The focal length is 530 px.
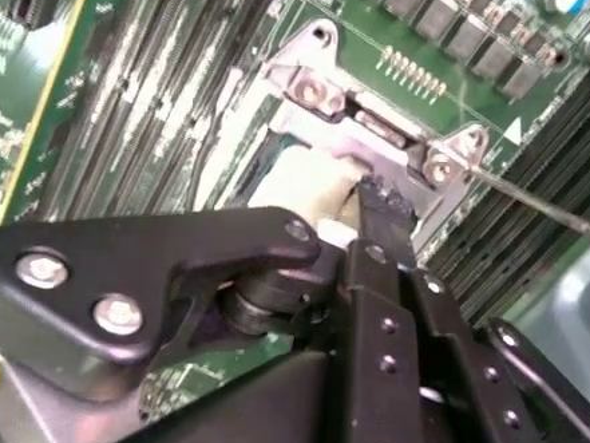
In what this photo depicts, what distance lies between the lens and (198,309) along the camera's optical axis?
0.326 feet

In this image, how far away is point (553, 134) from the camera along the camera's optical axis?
15.9 cm

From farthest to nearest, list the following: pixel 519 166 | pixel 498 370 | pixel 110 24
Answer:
pixel 519 166 > pixel 110 24 > pixel 498 370

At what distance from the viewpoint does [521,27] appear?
0.146 metres

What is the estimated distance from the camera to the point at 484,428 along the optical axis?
7.6 centimetres

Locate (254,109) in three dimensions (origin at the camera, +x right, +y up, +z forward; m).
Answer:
(-0.011, 0.032, 0.157)

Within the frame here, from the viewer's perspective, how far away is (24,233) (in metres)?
0.076

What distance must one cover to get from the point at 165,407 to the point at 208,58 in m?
0.145

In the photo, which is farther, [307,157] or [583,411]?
[307,157]

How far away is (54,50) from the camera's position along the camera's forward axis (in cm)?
15.2

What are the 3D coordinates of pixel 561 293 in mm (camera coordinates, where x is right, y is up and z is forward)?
(97, -26, 186)

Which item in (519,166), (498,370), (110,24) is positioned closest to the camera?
(498,370)

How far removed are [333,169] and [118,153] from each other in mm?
64

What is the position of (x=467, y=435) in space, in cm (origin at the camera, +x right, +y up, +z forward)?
(2.7, -3.3, 7.9)

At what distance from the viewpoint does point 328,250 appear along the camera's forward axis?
12.2 cm

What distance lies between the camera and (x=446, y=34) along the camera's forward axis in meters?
0.143

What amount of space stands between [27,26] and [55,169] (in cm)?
4.2

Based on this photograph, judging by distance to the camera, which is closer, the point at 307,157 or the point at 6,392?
the point at 6,392

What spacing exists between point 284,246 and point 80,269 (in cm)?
4.1

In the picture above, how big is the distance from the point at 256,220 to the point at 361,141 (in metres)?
0.061

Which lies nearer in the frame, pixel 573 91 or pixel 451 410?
pixel 451 410

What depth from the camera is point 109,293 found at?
73 mm
